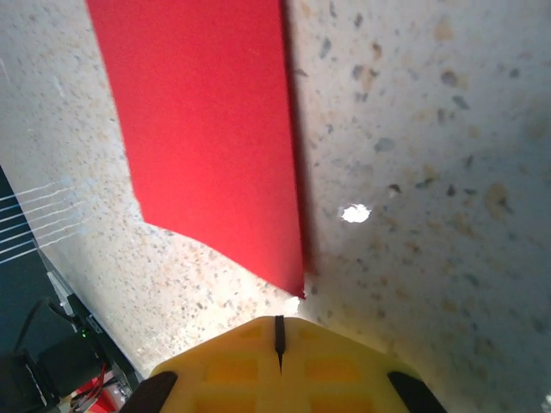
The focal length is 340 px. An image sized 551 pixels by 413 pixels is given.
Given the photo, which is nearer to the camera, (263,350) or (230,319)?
(263,350)

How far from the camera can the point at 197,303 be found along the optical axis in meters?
0.155

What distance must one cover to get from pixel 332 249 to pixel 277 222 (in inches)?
0.65

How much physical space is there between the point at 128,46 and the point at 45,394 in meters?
0.425

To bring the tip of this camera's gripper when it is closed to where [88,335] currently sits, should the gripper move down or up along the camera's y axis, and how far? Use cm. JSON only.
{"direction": "down", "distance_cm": 12.4}

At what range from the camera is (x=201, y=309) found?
0.505ft

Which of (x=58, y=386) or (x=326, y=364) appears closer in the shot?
(x=326, y=364)

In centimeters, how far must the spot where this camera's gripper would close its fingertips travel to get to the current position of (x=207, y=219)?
4.5

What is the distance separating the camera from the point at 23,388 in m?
0.362

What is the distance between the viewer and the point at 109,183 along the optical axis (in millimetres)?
179

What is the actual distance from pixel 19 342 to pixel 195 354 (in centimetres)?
47.1

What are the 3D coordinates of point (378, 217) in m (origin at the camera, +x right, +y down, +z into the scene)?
(0.020, 0.001, 0.067)

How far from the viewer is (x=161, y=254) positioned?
0.163m

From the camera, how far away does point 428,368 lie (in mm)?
73

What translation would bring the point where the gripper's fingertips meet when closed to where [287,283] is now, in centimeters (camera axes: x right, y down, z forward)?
(0.2, -1.4, 0.2)

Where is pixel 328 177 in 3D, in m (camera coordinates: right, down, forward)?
(0.011, -0.007, 0.072)

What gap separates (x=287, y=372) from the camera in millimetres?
62

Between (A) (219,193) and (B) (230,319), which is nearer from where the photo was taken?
(A) (219,193)

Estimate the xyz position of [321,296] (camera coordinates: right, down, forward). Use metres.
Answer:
(0.012, 0.023, 0.089)

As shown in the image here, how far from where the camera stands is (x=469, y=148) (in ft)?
0.166

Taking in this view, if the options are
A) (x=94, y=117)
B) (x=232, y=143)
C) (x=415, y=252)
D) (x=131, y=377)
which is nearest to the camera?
(x=415, y=252)

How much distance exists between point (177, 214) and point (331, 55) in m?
0.088

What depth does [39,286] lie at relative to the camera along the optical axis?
2.121ft

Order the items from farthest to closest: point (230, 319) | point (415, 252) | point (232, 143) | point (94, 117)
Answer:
point (94, 117) → point (230, 319) → point (232, 143) → point (415, 252)

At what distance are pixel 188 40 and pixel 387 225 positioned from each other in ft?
0.218

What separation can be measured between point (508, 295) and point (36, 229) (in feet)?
2.041

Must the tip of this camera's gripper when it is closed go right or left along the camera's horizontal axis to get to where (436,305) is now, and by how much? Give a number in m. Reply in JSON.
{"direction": "right", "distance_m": 0.030}
